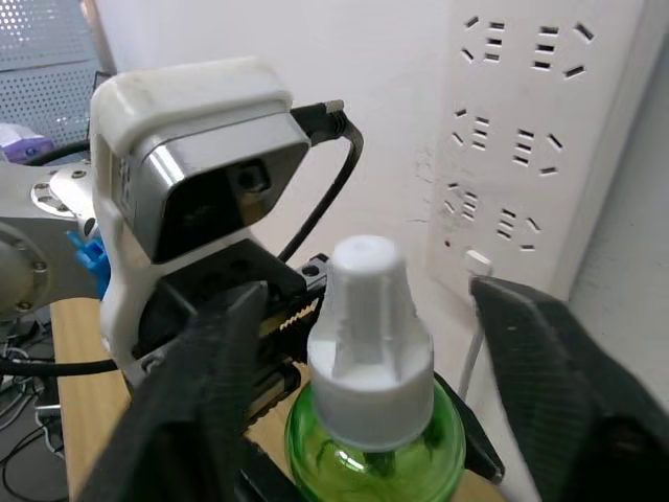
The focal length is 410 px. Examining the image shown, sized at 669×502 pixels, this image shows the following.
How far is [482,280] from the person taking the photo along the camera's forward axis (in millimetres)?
101

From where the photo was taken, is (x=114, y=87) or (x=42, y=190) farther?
(x=42, y=190)

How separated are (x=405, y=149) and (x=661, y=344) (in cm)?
19.0

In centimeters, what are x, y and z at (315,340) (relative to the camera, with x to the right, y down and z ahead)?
(-0.4, 2.1, 9.2)

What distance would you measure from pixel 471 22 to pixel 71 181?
0.648 feet

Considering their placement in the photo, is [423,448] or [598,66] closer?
[423,448]

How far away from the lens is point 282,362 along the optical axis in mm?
142

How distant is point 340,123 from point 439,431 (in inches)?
3.79

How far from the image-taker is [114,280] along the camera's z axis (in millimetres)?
124

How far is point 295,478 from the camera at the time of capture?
0.10 meters

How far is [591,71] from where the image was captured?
15.8 cm

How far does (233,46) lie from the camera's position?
433 mm

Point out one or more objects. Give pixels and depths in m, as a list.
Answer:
- green liquid bottle [371, 429]: 0.090 m
- white ribbed cap [366, 346]: 0.084 m

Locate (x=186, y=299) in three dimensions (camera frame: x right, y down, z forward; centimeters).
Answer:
(-4.5, 1.6, 12.6)

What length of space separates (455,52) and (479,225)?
0.303ft

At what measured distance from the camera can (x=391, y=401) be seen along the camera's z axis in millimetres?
87

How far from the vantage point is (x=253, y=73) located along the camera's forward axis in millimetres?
101

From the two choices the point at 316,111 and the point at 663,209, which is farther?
the point at 663,209
